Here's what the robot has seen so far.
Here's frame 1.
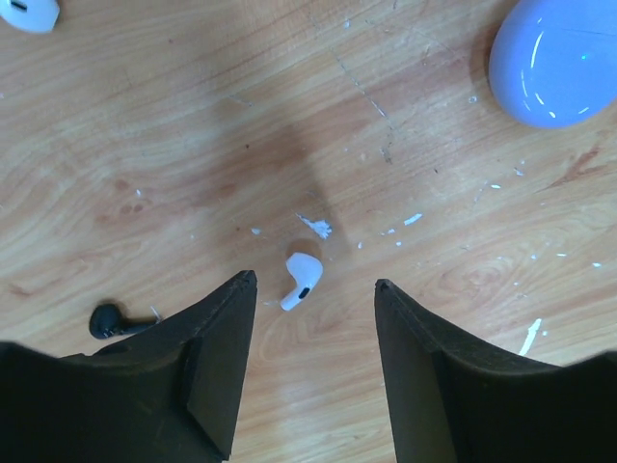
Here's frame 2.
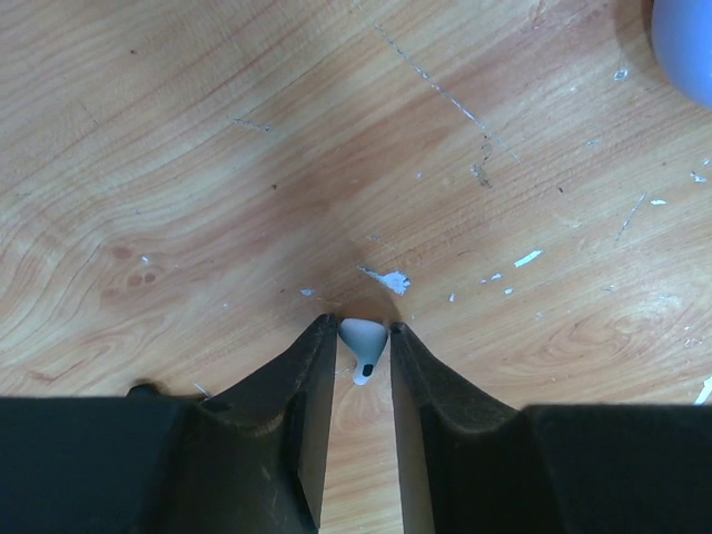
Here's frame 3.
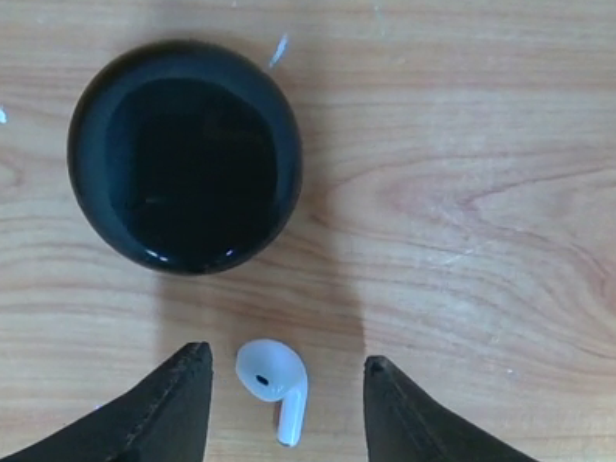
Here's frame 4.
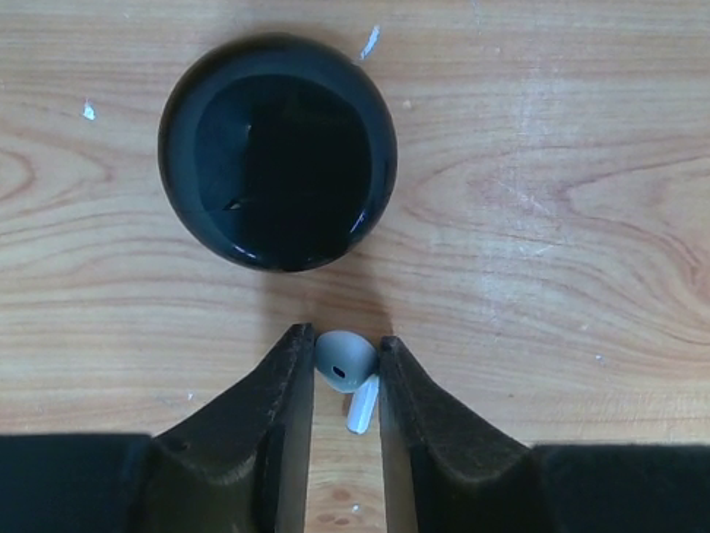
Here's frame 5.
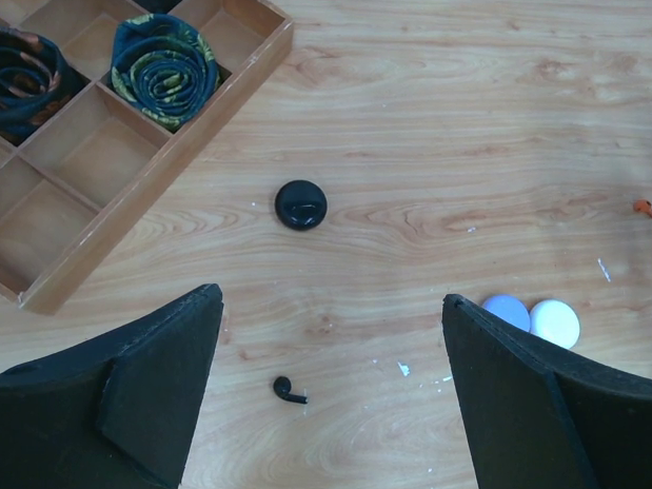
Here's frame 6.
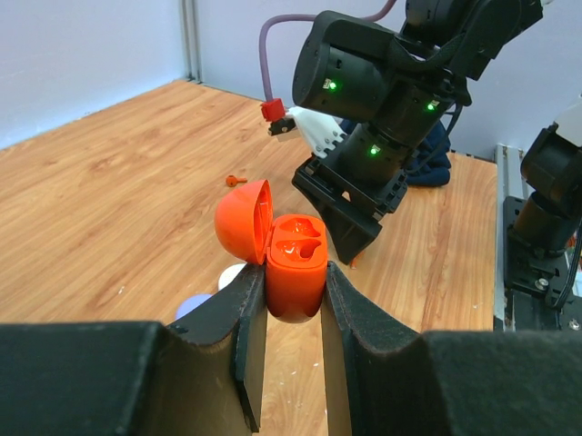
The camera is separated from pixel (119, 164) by 53 cm.
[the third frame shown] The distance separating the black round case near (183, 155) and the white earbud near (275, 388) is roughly 7 cm.
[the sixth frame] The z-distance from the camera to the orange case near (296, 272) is 11 cm.
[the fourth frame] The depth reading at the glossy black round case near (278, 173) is 11 cm.
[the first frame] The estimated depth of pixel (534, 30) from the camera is 12 cm.
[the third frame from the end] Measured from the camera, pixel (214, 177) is 11 cm away.
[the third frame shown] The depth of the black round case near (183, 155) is 12 cm.
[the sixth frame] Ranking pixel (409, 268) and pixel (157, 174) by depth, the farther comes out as pixel (157, 174).
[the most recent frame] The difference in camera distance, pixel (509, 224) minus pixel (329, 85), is 22 cm.
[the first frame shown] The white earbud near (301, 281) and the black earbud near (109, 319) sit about 9 cm from each other.
